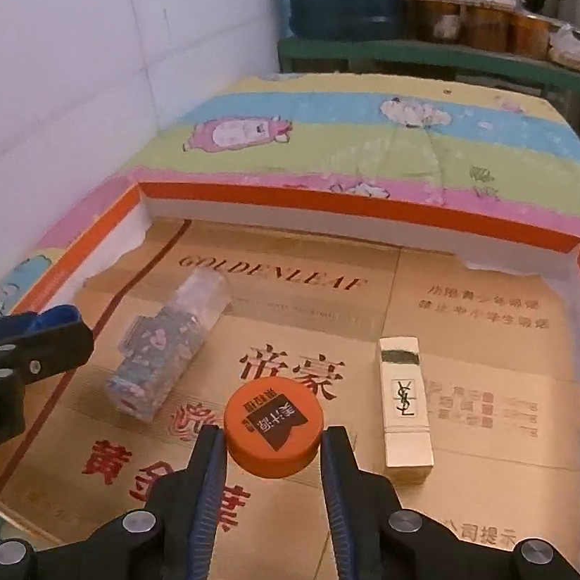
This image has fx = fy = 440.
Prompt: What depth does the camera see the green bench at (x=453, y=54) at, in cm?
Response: About 70.3cm from the camera.

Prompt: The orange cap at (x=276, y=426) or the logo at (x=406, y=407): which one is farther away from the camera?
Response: That would be the logo.

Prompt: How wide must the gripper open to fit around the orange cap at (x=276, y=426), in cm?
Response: Just about 2.8cm.

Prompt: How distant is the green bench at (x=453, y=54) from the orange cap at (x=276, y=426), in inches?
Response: That's roughly 35.2in.

